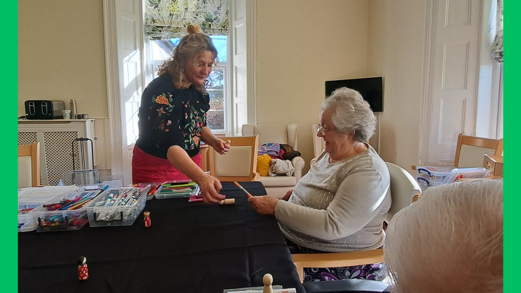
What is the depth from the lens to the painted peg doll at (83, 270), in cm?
71.7
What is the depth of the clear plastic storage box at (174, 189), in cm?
141.3
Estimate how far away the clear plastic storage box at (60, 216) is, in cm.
104.0
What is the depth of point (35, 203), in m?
1.149
